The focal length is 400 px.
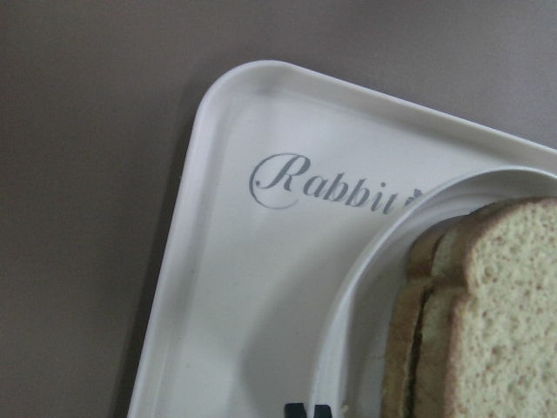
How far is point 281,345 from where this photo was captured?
0.18 metres

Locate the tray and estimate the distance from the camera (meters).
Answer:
[236,297], 0.176 meters

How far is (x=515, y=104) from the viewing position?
21.3 centimetres

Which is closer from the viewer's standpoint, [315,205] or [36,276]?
[36,276]

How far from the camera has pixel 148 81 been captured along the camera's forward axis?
168 mm

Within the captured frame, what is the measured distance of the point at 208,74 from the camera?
6.85 inches

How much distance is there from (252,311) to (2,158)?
0.12 metres

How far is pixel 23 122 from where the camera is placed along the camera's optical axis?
15.7 cm

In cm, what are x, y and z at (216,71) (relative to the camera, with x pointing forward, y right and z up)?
(17.5, -2.7, 6.0)

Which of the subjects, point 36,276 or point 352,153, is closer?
point 36,276

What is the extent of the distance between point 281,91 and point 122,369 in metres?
0.14

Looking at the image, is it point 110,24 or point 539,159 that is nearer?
point 110,24

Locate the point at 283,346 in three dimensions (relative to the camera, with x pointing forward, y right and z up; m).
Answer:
(0.181, 0.002, -0.060)

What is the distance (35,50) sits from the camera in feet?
0.52

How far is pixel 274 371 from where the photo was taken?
180 millimetres

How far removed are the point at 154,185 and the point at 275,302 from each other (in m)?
0.07

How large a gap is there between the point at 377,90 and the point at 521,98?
3.35 inches

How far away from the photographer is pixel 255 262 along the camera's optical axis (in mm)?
178
